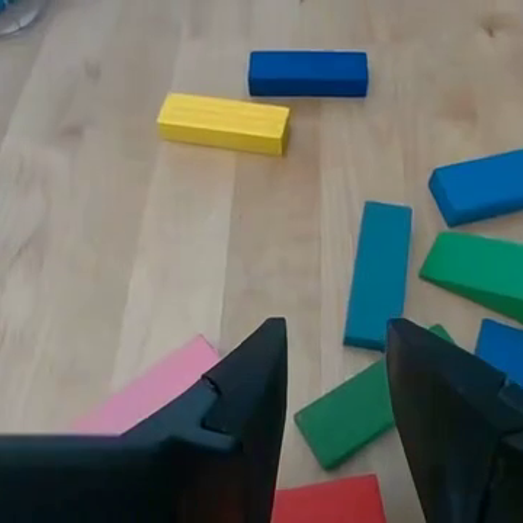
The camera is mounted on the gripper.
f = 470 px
From the camera's view, if the gripper moved a little leftward, would the space between it and the green block near (515, 276) get smaller or larger?
a. smaller
b. larger
Answer: b.
Suppose a hand passes sideways just in front of the lens, blocking the red block near (343, 500) later than the pink block near (176, 372). From which side, left or right, did it enter?
a. right
b. left
Answer: b.
In top-left-origin pixel coordinates, would checking whether the y of the green block near (515, 276) exceeds the y of the pink block near (176, 372) return true?
a. no
b. yes
Answer: a.
Seen from the camera, does reaching the red block near (343, 500) from its right put the hand between the yellow block near (218, 122) and the red block near (343, 500)?
a. no
b. yes
Answer: a.
Would sliding the green block near (515, 276) rightward in the image start closing the horizontal gap to the yellow block near (218, 122)?
a. no
b. yes
Answer: a.
When a scanner sweeps this picture from top to bottom, does it reach the red block near (343, 500) earlier than the yellow block near (218, 122)?
a. yes
b. no
Answer: b.
